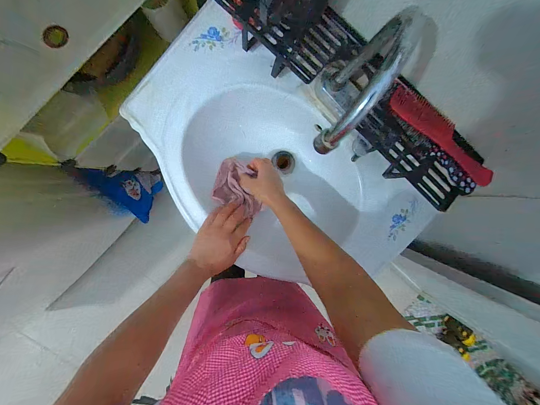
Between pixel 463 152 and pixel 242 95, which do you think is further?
pixel 242 95

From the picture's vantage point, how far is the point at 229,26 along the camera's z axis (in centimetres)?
42.0

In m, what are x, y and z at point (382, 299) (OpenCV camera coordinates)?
(0.149, 0.128, 0.303)

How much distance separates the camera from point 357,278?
13.44 inches

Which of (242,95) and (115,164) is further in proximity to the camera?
(115,164)

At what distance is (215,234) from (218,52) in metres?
0.334

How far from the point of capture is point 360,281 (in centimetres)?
33.7

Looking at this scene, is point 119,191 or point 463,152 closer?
point 463,152

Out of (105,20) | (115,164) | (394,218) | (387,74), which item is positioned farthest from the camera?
(115,164)

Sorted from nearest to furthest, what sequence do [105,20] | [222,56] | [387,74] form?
[387,74] → [105,20] → [222,56]

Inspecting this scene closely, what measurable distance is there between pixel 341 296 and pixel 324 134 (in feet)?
0.822

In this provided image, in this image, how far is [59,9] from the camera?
0.286 m

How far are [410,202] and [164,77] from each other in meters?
0.534

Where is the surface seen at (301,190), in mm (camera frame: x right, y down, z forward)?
(80, -29, 576)

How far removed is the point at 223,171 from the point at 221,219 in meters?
0.128

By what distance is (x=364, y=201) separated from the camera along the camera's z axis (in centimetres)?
47.8

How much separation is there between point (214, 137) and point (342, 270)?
0.353m

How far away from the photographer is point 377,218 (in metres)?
0.483

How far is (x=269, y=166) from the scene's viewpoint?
48.2 centimetres

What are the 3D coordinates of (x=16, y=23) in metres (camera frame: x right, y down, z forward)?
(-0.295, -0.208, 0.267)

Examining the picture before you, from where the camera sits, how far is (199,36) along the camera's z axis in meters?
0.415

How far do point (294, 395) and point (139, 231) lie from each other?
3.510 ft

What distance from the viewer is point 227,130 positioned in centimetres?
48.5
